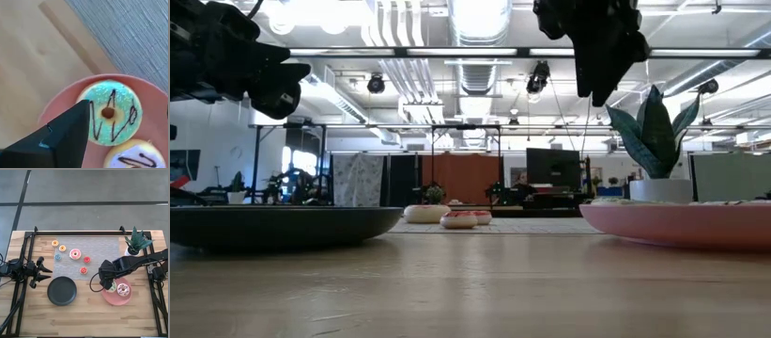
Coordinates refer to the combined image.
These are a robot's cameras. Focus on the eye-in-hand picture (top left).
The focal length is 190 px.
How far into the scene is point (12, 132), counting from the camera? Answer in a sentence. The camera is 0.285 m from point (12, 132).
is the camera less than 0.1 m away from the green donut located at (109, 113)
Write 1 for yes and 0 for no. 0
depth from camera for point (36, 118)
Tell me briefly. Approximately 0.276 m.
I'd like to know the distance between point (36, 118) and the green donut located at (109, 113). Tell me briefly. Close to 0.107 m.
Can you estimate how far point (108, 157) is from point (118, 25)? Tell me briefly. Best guess: 0.170 m.
